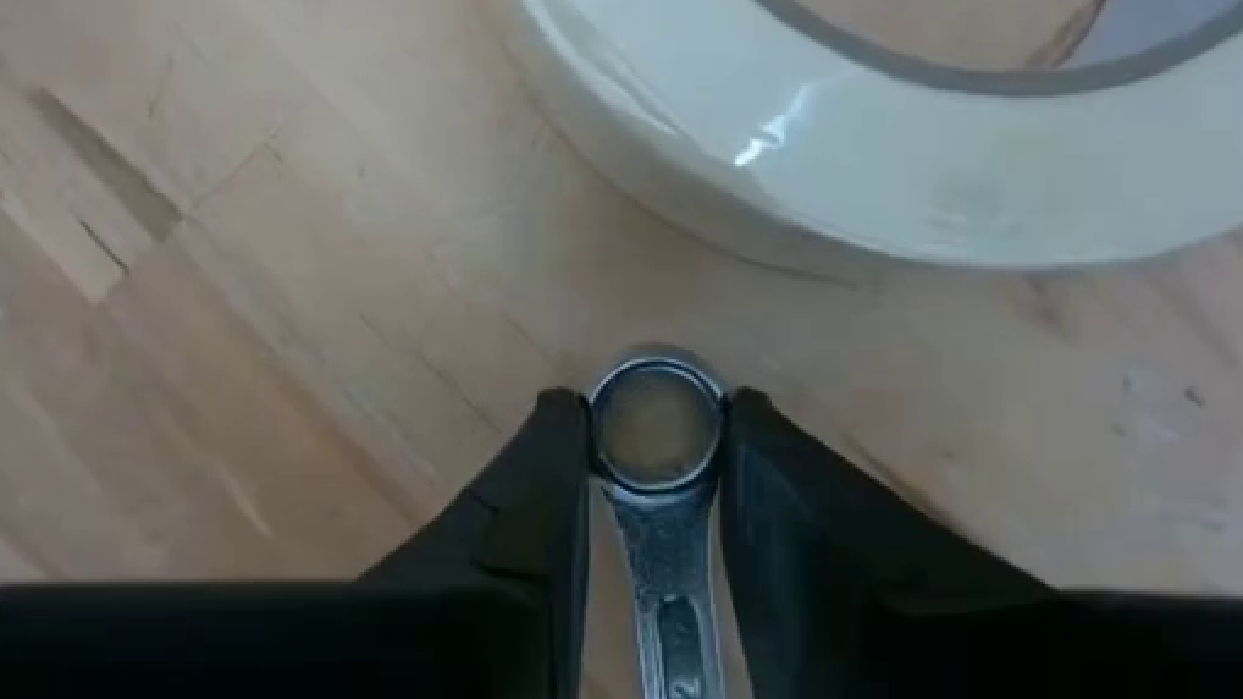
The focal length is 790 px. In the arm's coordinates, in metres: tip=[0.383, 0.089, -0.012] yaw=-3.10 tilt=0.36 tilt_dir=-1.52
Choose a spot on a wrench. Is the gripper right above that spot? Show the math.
Wrench: at (653, 441)
Going straight down, the gripper lands at: (656, 418)
Offset right in the image ≈ -0.002 m
Offset up in the image ≈ -0.002 m
Image right, in the arm's axes = (cos(yaw), sin(yaw)) = (cos(-3.10), sin(-3.10)) = (-0.999, -0.042)
Image up, in the arm's axes = (-sin(yaw), cos(yaw)) = (0.042, -0.999)
Move = offset right * image right + offset up * image up = -0.002 * (-0.999, -0.042) + (-0.002) * (0.042, -0.999) = (0.002, 0.002) m
Target = tip + move = (0.383, 0.089) + (0.002, 0.002) = (0.385, 0.091) m
Distance to move = sqrt(0.002^2 + 0.002^2) = 0.003 m
Lined up (within 0.02 m)? 0.003 < 0.02, so yes
